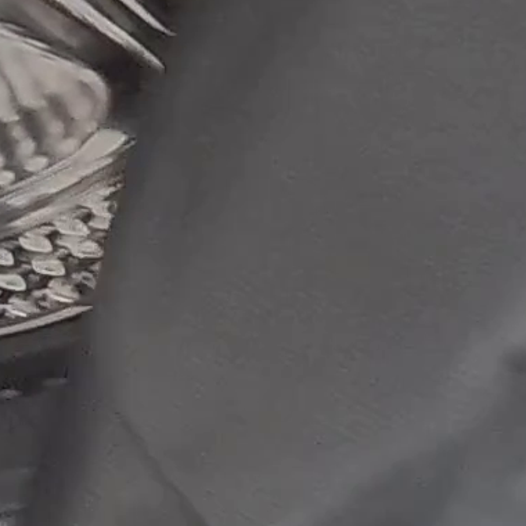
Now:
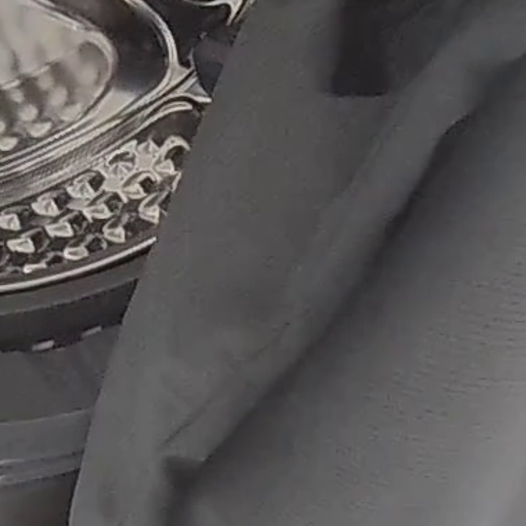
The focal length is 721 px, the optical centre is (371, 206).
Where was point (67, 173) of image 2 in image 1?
[58, 209]
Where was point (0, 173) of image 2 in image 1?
out of view
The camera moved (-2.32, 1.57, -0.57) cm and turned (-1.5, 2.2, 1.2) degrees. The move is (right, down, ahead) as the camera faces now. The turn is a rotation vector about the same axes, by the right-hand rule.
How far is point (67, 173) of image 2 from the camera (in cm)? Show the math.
Same point in image 1: (58, 209)
Lens distortion: too large to triangulate
Depth by eye ≈ 42.9 cm
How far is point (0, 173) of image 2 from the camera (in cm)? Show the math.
Same point in image 1: out of view, so can't triangulate
Depth by eye ≈ 41.2 cm
